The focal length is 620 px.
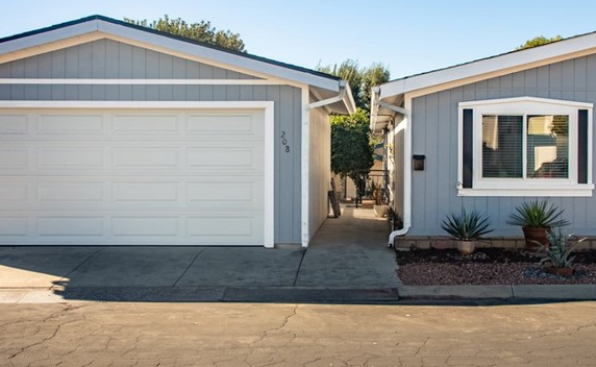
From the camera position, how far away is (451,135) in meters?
10.3

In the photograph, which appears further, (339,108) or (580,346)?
(339,108)

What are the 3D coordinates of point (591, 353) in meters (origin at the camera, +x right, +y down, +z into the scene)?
(2.59, 1.51, 5.29)

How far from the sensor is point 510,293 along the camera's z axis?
763 centimetres

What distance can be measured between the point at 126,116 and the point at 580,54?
7793mm

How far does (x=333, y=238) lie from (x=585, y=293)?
516cm

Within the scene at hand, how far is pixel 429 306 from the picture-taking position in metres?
7.29

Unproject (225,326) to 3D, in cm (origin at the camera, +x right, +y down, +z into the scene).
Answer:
(-72, 146, 654)

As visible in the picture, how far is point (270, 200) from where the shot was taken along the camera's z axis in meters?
10.4

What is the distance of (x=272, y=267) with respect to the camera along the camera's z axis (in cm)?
920

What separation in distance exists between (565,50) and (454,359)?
6.62 meters

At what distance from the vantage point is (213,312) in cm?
716

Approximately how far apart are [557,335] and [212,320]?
3.55 meters

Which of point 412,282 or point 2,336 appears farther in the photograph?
point 412,282

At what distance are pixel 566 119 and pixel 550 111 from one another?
1.05ft

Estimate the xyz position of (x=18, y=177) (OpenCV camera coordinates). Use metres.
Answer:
(-4.64, -0.12, 10.99)

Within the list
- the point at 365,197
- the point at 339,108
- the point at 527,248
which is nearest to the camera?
the point at 527,248

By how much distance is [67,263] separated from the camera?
9.71 m

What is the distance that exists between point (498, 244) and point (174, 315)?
5.65m

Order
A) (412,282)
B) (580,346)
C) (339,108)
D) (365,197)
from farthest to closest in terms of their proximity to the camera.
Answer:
(365,197) → (339,108) → (412,282) → (580,346)

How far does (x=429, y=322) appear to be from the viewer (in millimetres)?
6490

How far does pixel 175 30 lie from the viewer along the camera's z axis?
4329cm
